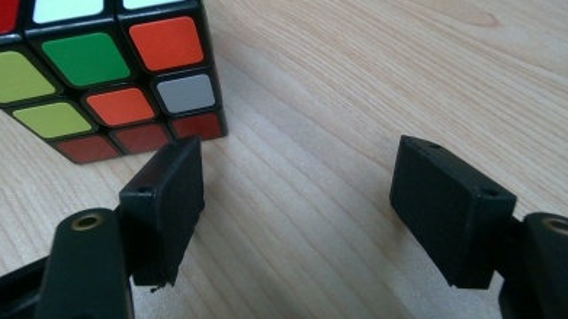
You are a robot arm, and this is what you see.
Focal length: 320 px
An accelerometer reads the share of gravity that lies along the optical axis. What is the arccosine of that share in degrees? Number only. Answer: 26
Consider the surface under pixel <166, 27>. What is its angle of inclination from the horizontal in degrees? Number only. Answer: 85
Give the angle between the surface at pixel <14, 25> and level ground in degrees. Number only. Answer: 5
